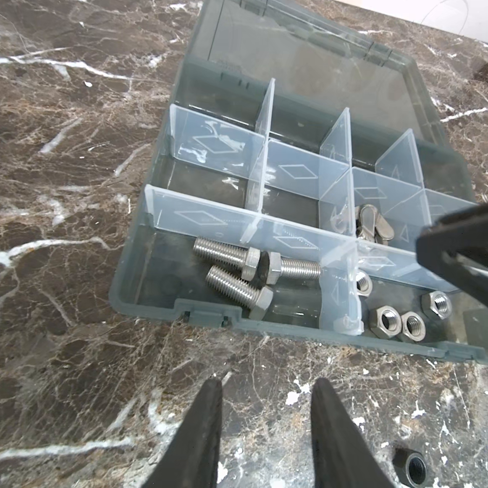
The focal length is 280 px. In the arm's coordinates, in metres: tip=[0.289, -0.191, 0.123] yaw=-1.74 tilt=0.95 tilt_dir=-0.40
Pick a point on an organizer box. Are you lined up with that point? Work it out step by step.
Organizer box: pixel (206, 318)
Going straight down, the gripper lands at: (210, 390)
Error right in the picture ≈ -0.011 m
Error up in the picture ≈ 0.037 m
Picture right, in the arm's axes = (cos(yaw), sin(yaw)) = (cos(-1.74), sin(-1.74)) = (-0.168, -0.986)
Picture up, in the arm's axes = (-sin(yaw), cos(yaw)) = (0.986, -0.168)
Move = error right × picture right + error up × picture up = -0.011 × (-0.168, -0.986) + 0.037 × (0.986, -0.168) = (0.038, 0.005) m
Target = tip + move = (0.289, -0.191) + (0.038, 0.005) = (0.327, -0.186) m
Distance to move = √(0.038² + 0.005²) = 0.038 m
Lined up (within 0.02 m)? 0.038 ≥ 0.02, so no
